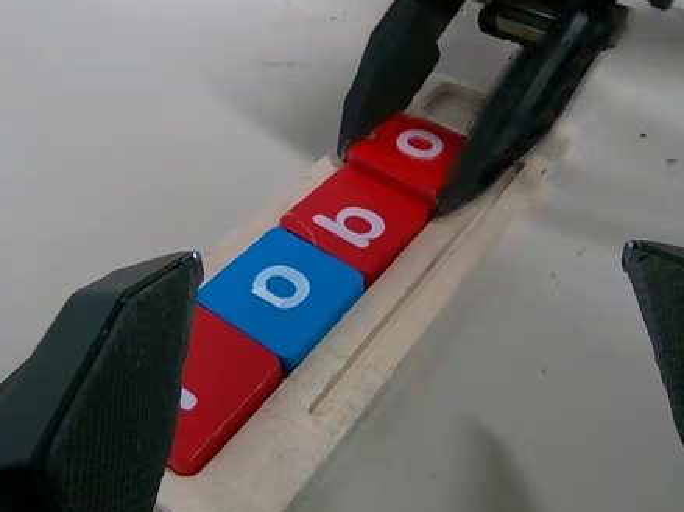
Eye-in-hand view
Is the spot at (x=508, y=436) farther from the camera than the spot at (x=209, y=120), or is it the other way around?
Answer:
the spot at (x=209, y=120)
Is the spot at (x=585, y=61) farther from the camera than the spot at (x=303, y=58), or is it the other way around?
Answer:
the spot at (x=303, y=58)
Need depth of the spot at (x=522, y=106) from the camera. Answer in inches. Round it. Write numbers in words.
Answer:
seven inches
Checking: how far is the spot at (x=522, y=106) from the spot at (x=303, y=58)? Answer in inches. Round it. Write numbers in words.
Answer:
four inches
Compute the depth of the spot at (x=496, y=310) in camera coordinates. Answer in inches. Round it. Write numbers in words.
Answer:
six inches
